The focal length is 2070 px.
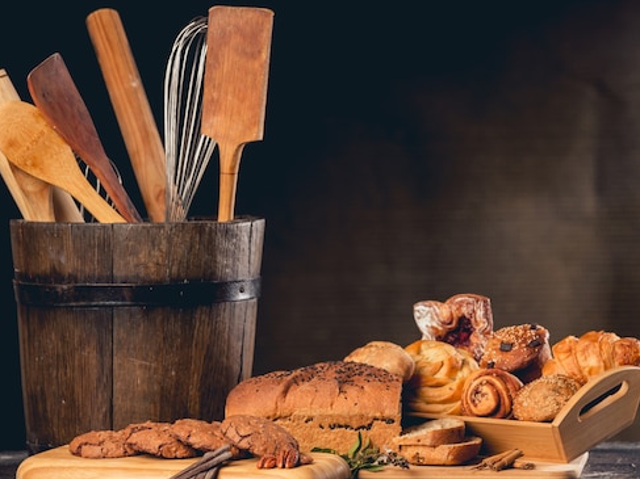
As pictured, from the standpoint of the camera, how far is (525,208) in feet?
17.2

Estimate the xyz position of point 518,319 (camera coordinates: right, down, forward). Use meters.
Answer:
(0.50, 0.20, 5.23)

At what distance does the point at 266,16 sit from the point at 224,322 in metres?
0.61

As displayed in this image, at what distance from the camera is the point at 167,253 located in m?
3.84

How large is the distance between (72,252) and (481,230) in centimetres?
166

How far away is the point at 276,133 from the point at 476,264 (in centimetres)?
60

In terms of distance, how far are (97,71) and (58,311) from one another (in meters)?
1.27

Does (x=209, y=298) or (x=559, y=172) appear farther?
(x=559, y=172)

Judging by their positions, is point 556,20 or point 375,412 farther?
point 556,20

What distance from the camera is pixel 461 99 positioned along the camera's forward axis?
518cm

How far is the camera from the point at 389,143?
17.0ft

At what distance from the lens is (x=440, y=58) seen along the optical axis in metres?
5.16

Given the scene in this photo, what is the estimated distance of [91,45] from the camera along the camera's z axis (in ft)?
16.4

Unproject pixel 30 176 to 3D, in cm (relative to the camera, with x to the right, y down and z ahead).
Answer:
(-56, -12, 400)

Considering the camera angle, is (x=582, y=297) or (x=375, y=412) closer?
(x=375, y=412)

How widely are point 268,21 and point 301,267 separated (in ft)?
4.04

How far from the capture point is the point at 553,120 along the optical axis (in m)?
5.21

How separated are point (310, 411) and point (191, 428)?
0.25 meters

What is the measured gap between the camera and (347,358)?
4.08 metres

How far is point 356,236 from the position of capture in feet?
17.0

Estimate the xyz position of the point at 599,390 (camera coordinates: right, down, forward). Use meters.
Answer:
(0.52, 0.28, 3.84)
